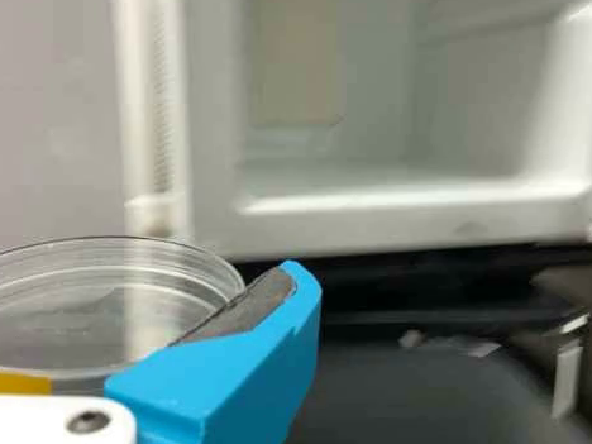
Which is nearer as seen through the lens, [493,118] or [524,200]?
[524,200]

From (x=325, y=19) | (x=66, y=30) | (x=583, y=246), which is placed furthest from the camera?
(x=325, y=19)

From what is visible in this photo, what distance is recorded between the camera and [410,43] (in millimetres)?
664

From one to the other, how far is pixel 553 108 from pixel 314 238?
0.779ft

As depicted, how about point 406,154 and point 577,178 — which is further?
point 406,154

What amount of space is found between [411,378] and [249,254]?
0.14 metres

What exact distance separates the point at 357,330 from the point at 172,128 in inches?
7.61

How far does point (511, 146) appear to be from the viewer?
1.716 ft

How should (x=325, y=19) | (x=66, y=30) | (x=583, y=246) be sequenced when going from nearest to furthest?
(x=66, y=30) < (x=583, y=246) < (x=325, y=19)

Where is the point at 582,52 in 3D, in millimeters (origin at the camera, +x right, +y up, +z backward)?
(210, 125, -434)

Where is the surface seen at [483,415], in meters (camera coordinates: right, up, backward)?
(0.113, -0.117, -0.351)

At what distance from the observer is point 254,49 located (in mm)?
618

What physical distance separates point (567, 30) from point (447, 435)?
0.32 m

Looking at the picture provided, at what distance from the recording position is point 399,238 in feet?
1.28

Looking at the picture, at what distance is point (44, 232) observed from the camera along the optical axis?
1.190 feet

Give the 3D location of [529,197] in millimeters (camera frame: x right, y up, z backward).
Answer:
(166, 17, -418)

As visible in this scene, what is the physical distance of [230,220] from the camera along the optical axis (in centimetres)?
35.8

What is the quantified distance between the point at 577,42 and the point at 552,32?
0.098 ft

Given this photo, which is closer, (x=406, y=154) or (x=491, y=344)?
(x=491, y=344)

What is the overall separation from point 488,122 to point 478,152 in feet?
0.11

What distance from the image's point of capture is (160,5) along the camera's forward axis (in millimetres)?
329

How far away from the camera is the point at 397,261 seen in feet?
1.38

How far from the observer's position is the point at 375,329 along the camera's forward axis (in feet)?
1.36
